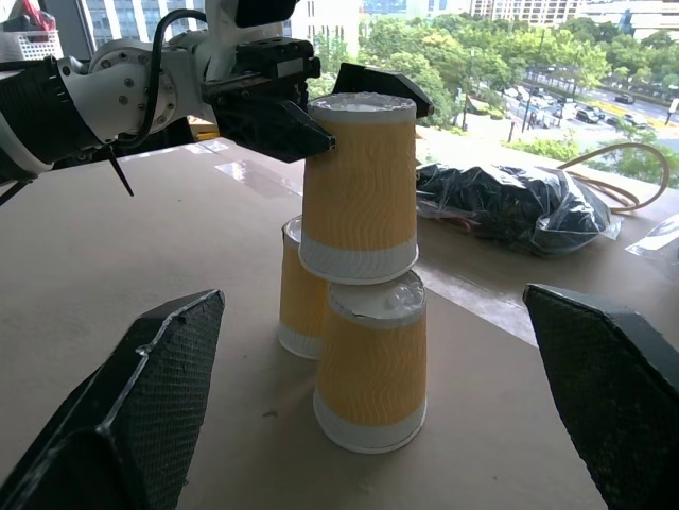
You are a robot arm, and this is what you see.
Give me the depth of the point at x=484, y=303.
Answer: 33.3 centimetres
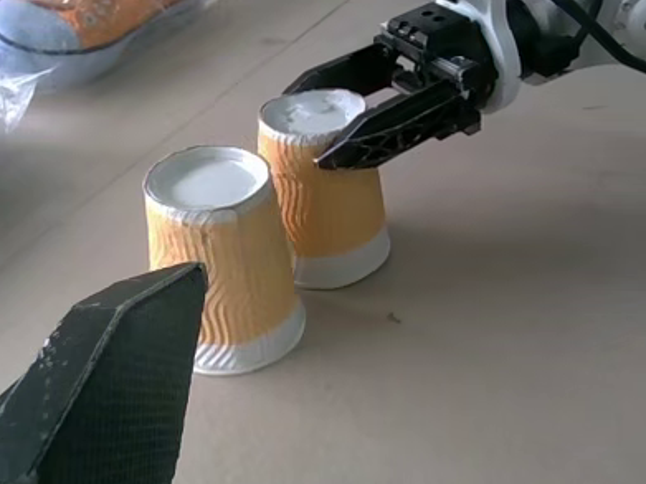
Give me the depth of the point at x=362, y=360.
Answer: 29.6 centimetres
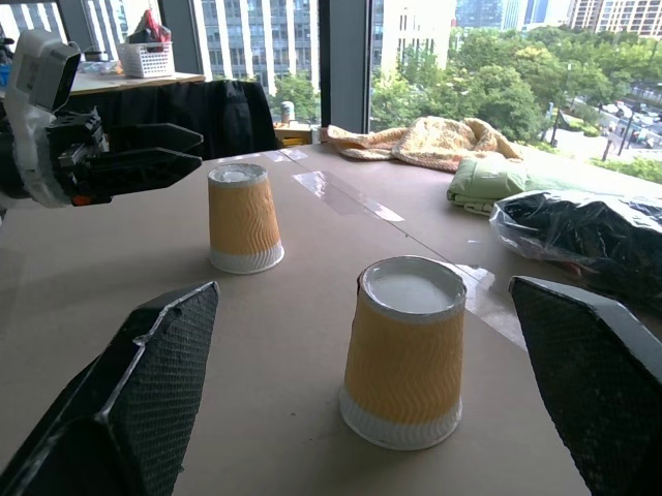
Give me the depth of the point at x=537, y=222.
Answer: 35.5 centimetres
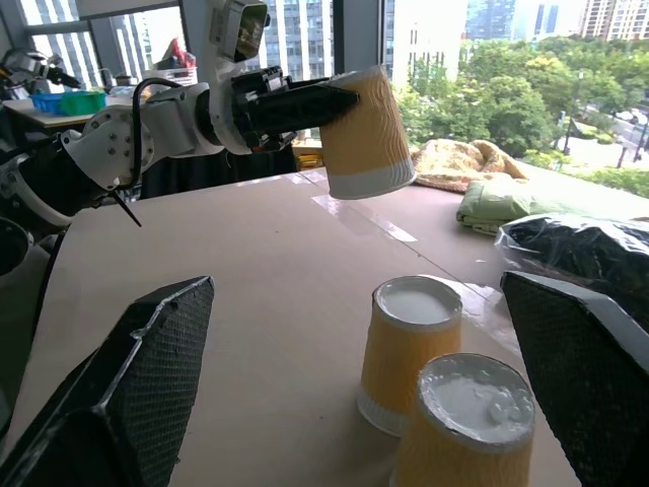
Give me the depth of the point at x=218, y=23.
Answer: 30.1 centimetres
